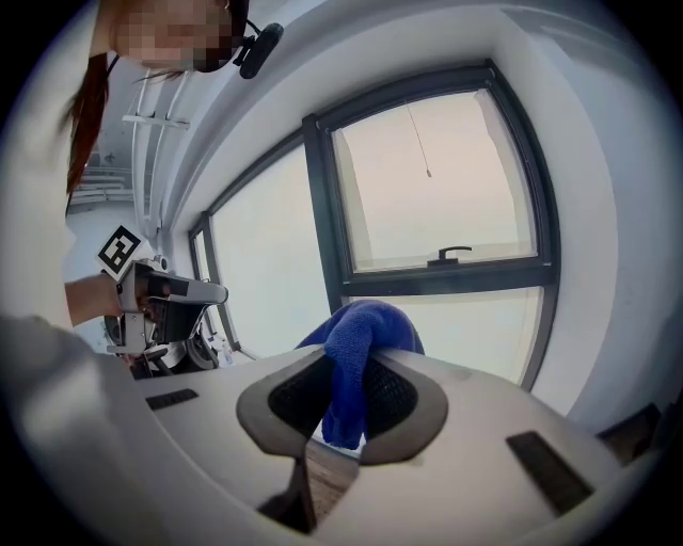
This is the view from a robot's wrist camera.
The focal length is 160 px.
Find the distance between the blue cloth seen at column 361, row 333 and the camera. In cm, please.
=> 8.6 centimeters
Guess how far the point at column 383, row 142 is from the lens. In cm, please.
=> 60.0 centimeters
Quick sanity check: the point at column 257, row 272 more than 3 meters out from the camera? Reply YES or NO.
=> NO
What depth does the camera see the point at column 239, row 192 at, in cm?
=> 113.8 centimeters
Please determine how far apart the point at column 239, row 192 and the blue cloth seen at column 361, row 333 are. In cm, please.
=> 153.0 centimeters
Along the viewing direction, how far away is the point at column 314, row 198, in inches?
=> 27.4 inches
